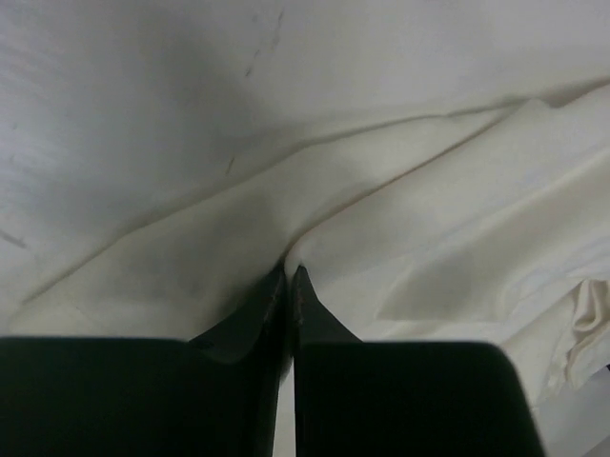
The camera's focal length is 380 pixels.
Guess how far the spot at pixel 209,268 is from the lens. approximately 13.4 centimeters
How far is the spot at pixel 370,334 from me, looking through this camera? approximately 18.3 centimeters
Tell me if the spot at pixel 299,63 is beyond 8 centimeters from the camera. yep
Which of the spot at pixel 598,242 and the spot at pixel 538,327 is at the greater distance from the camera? the spot at pixel 538,327
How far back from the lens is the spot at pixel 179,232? approximately 12.4 centimeters
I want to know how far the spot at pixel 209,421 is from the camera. approximately 4.3 centimeters
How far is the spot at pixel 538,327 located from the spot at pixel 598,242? approximately 7.2 centimeters
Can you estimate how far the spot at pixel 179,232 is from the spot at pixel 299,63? approximately 6.6 centimeters
